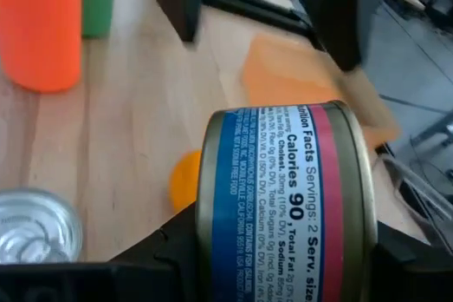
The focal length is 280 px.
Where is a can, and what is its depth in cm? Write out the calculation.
Location: (287, 229)
Edge pixels: (197, 210), (373, 205)
Apparent size = √((373 - 197)² + (210 - 205)²) = 176 px
Real size ≈ 4.5 cm
Distance = focal length × real size / apparent size = 280 × 4.5 / 176 = 7.2 cm
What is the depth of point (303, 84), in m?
0.584
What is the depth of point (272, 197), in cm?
7.2
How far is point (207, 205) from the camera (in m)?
0.073
